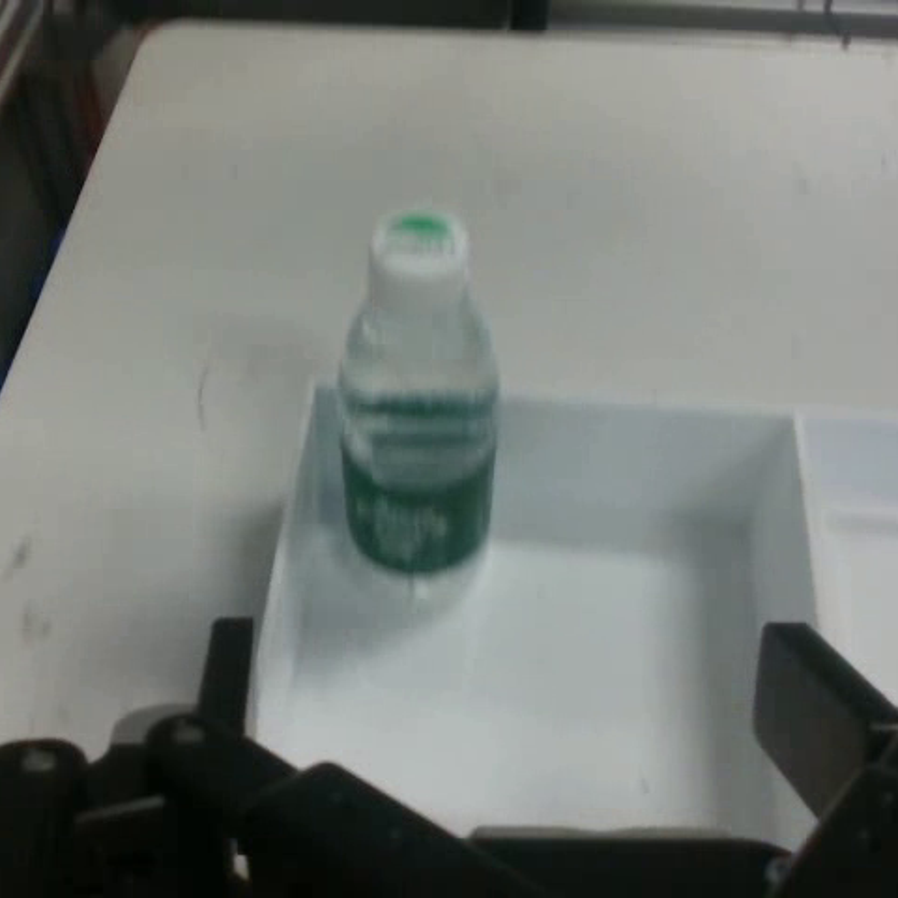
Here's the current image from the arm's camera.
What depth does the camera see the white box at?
The distance between the lens and the white box is 46.9cm.

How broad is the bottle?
A gripper closing on the bottle needs an opening of about 5.5cm.

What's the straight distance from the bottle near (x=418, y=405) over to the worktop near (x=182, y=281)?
From the bottle to the worktop it is 26.6cm.

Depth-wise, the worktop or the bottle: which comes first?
Of the worktop and the bottle, the lower depth value goes to the bottle.

